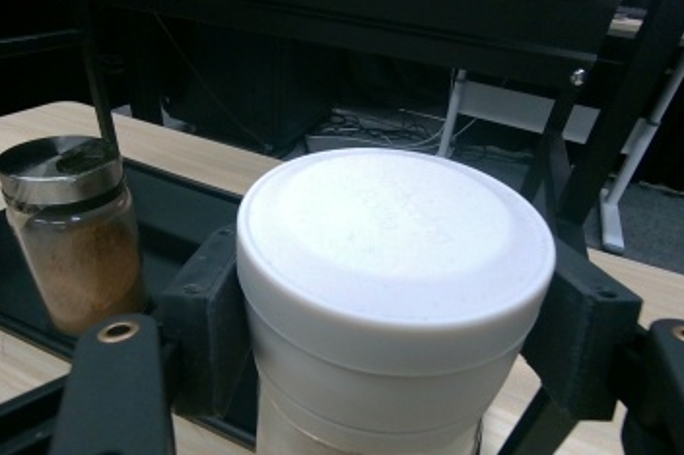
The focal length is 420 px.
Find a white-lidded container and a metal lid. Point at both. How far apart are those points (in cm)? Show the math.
White-lidded container: pixel (395, 261), depth ≈ 6.8 cm
Metal lid: pixel (57, 170), depth ≈ 22.8 cm
Offset in the image plane ≈ 16.6 cm
Depth offset = 22.8 - 6.8 = 16.0 cm
Total distance = sqrt(offset in the image plane^2 + depth offset^2) = sqrt(16.6^2 + 16.0^2) = 23.1 cm
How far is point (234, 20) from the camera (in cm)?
30.0
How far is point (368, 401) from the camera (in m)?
0.065
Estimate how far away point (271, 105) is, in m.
1.869
